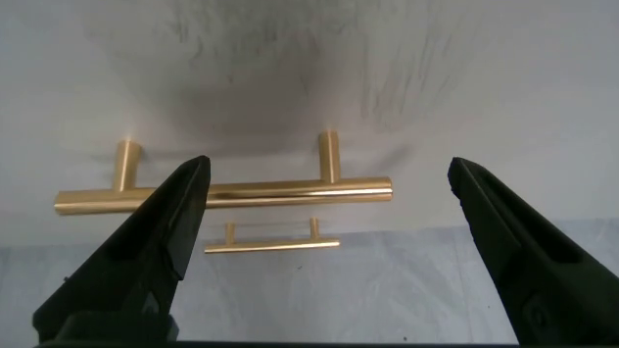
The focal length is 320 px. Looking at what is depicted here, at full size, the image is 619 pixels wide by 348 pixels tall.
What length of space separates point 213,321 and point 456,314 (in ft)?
1.298

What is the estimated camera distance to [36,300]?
0.529 meters

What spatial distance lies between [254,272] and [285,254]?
0.059 m

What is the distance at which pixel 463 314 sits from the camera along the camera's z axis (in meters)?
0.522

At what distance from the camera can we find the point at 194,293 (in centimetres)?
52.7

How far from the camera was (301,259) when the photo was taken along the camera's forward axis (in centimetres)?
54.6

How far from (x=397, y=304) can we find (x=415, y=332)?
5.0cm

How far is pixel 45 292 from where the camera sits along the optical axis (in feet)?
1.747

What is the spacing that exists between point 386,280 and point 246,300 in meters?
0.234

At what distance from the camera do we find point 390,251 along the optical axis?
0.552m

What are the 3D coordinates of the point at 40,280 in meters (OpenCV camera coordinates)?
(-0.456, 0.181, 0.539)

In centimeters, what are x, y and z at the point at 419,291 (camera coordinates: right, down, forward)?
(18.3, 19.5, 53.2)

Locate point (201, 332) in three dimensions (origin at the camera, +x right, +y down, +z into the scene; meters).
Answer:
(-0.172, 0.253, 0.508)

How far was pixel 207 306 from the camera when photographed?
1.712 ft

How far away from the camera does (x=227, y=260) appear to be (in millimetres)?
540

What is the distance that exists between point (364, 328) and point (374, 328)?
0.016 metres

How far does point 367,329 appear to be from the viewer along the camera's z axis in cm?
51.3

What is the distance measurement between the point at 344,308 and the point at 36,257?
536mm
